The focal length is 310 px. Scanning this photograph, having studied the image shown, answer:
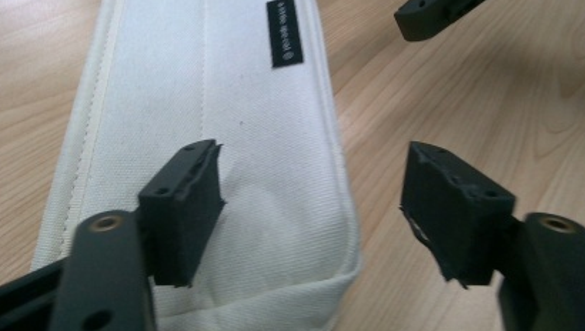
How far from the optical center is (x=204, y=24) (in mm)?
181

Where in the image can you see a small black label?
(284, 30)

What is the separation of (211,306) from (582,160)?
23.7cm

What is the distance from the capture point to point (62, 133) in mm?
153

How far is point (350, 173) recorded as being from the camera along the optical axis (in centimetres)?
16.6

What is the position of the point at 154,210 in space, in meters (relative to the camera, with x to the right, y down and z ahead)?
(-0.031, 0.010, 0.071)

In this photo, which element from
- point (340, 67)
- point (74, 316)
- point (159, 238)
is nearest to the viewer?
point (74, 316)

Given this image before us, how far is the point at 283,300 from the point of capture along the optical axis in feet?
0.308

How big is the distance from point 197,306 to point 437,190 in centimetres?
8.0

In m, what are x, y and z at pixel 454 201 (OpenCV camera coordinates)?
(0.040, 0.009, 0.076)

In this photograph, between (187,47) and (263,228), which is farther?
(187,47)

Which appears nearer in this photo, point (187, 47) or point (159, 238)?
point (159, 238)

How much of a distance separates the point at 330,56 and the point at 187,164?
154mm

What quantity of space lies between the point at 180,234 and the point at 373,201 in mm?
111

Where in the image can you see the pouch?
(224, 102)

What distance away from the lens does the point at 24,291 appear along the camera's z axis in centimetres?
6.1

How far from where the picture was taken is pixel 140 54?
0.170m

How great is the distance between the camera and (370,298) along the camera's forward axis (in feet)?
0.447

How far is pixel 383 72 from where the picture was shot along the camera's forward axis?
0.681 ft
